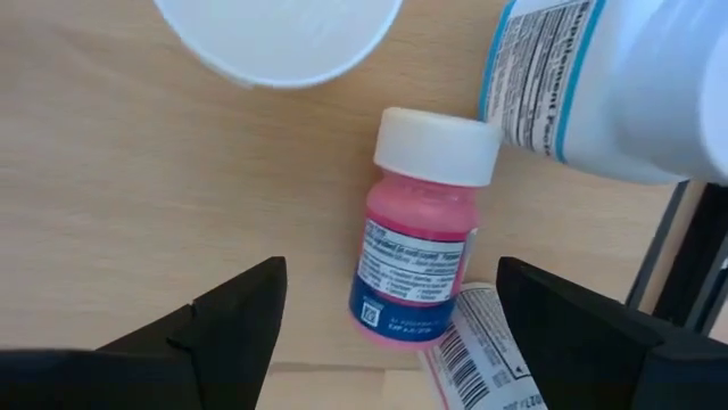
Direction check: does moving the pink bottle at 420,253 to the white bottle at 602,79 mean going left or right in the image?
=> right
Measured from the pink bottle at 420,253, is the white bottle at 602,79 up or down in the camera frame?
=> up
